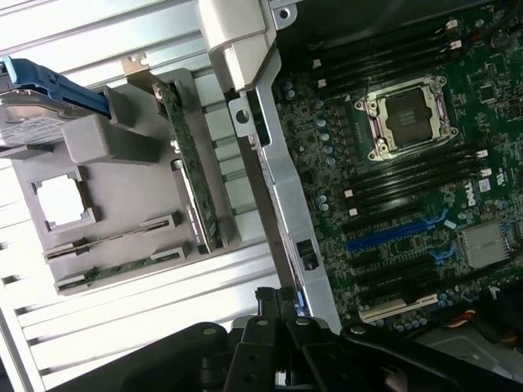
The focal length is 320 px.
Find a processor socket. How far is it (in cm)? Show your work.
Position in the image: (409, 122)
Opposite edges: (370, 127), (445, 109)
Span in pixels = sqrt((445 - 370)^2 + (127 - 109)^2) = 77 px
True span: about 8.3 cm
Distance from the camera = focal length * true span / span in pixels = 320 * 8.3 / 77 = 34.5 cm
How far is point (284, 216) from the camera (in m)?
0.201
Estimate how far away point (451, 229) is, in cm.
36.0
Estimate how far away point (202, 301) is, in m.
0.379
